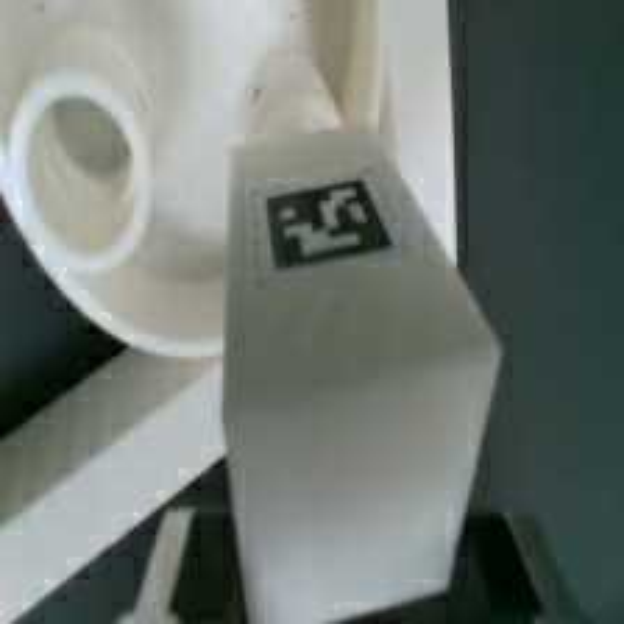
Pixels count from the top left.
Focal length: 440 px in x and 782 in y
The actual distance between the seat disc at pixel 98,210 and the spot at pixel 160,488 is close to 5 centimetres.
The seat disc at pixel 98,210 sits 13 centimetres from the camera.
The camera is separated from the spot at pixel 9,188 by 11 centimetres.
In the comparison between the spot at pixel 516,293 and the spot at pixel 6,527, the closer to the camera is the spot at pixel 6,527.
